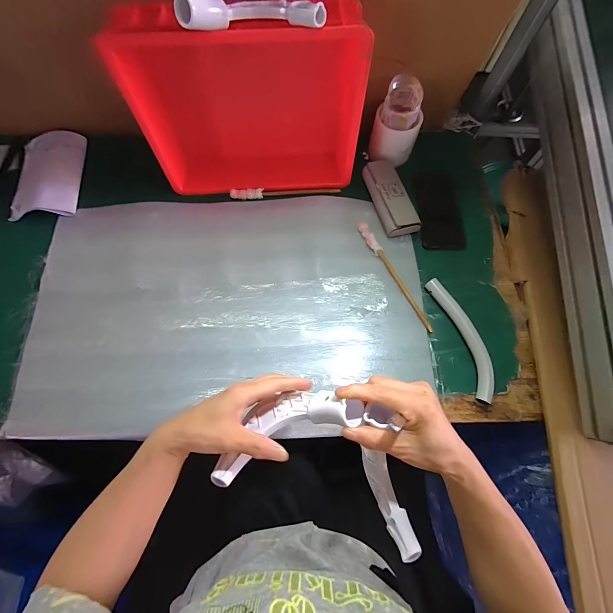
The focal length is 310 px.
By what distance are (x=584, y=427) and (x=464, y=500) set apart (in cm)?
29.2

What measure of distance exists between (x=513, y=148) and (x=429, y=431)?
5.071 feet

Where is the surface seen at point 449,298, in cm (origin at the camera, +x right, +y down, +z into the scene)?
(23.7, -1.4, 51.3)

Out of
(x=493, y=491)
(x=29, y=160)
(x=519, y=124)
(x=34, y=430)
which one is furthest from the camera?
(x=519, y=124)

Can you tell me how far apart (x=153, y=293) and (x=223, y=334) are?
144 mm

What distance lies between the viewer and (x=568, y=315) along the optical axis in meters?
0.485

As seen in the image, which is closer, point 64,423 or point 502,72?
point 64,423

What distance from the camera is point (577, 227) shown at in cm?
47.7

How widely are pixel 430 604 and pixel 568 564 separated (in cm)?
20.1

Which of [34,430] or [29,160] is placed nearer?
[34,430]

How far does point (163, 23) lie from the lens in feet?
1.319

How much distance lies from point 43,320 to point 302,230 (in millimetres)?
460

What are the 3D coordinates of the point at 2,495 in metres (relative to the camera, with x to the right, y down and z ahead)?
(-0.626, 0.389, 0.638)

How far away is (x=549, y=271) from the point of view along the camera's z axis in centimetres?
53.0

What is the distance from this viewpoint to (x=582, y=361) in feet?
1.496

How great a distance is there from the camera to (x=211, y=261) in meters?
0.552

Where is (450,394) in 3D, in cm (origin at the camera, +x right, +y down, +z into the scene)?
(22.2, 13.6, 47.6)

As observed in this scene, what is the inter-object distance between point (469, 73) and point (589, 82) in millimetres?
179

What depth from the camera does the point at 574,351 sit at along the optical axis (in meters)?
0.471

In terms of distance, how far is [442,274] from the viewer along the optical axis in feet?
1.799

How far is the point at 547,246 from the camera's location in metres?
0.550

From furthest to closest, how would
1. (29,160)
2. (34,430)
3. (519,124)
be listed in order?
(519,124), (29,160), (34,430)
